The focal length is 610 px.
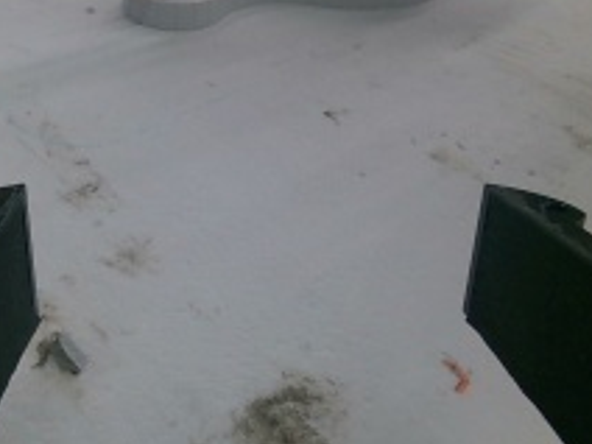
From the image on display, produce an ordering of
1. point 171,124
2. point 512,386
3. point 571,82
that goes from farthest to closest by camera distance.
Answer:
point 571,82, point 171,124, point 512,386

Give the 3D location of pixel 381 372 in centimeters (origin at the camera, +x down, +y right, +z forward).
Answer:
(4.4, 2.4, 18.3)

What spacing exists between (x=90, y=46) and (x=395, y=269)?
0.195 meters

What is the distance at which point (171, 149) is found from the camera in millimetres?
246

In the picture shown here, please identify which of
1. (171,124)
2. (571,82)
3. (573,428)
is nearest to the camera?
(573,428)

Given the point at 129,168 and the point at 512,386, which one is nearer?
the point at 512,386

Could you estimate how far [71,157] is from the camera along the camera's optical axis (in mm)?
232

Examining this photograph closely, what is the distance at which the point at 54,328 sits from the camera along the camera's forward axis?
17.1 centimetres

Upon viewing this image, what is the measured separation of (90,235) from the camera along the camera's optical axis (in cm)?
20.2

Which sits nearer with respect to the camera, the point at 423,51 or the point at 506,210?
the point at 506,210

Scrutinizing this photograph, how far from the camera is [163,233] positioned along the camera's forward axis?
20.9 cm

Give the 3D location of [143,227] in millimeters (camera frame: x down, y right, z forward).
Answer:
(2, -54, 210)

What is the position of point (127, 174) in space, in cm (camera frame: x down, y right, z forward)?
(-1.9, -6.6, 23.0)

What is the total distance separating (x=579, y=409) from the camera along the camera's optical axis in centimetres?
8.6

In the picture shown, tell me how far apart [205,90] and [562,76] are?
0.198 meters

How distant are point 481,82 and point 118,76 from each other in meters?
0.187

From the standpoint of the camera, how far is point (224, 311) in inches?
7.42

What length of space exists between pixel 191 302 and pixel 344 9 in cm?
25.7

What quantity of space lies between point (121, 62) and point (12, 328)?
0.761 feet

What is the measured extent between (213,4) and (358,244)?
187 mm

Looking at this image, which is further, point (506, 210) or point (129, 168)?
point (129, 168)

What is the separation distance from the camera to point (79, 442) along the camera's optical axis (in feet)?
0.485

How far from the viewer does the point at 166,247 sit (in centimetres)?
20.5
